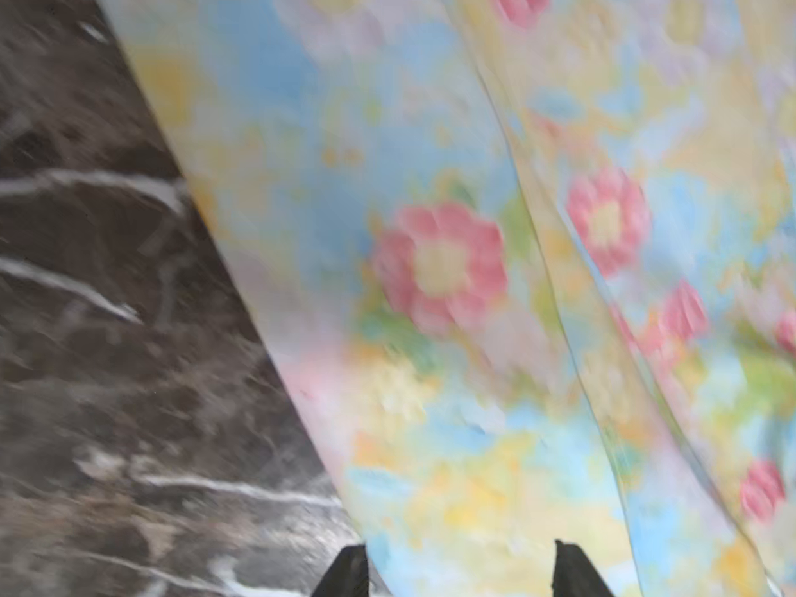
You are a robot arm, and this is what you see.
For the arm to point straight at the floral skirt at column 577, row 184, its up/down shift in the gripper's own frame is 2.1 inches up.
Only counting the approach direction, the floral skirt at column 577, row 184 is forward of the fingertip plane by 5.4 inches.
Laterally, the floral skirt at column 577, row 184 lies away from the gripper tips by 2.1 inches right.
